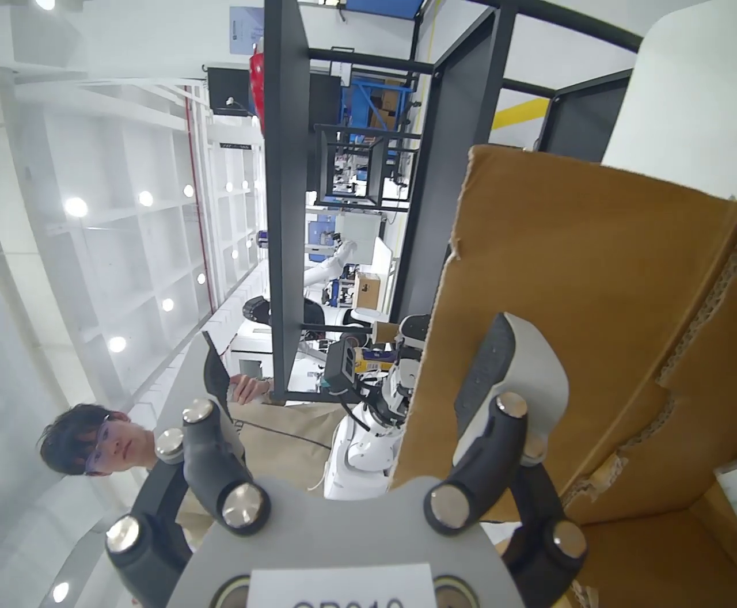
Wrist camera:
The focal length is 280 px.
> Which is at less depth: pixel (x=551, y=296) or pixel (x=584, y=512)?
Pixel (x=551, y=296)
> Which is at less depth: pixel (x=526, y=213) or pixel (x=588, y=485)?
Pixel (x=526, y=213)
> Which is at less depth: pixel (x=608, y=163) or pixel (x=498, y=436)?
Pixel (x=498, y=436)
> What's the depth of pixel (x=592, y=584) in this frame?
6.4 in
